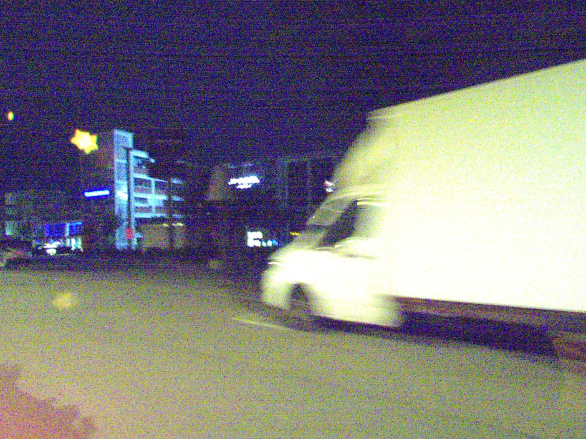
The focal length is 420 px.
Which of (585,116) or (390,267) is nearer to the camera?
(585,116)

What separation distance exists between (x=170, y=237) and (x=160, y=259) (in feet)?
5.89

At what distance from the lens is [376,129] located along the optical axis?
5758 millimetres

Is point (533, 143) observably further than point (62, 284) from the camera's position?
No

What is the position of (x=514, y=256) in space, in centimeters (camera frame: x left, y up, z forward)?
(-236, -38, 452)

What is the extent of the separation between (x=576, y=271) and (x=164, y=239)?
3165 cm

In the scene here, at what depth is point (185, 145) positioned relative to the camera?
98.4 feet

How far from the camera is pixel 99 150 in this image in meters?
69.5

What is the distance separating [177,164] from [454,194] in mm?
26977

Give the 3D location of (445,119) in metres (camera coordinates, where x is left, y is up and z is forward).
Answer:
(-1.82, 1.16, 5.05)

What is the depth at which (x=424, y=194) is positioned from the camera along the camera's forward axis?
5.20 metres

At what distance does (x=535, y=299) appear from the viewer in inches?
172

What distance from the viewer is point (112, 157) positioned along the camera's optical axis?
67872 mm

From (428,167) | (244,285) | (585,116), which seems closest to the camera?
(585,116)

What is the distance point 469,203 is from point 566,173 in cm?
97

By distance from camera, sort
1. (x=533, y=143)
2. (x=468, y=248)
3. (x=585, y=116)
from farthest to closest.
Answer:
(x=468, y=248) → (x=533, y=143) → (x=585, y=116)

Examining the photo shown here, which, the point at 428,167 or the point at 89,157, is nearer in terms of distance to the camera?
the point at 428,167

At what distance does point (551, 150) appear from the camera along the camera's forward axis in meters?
4.34

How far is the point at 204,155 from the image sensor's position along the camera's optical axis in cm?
3302

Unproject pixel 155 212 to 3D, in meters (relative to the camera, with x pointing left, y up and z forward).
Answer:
(24.99, 1.15, 74.98)

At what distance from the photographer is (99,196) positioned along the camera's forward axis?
227 ft

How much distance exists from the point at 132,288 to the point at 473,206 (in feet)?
34.6

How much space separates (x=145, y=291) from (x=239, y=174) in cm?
2172
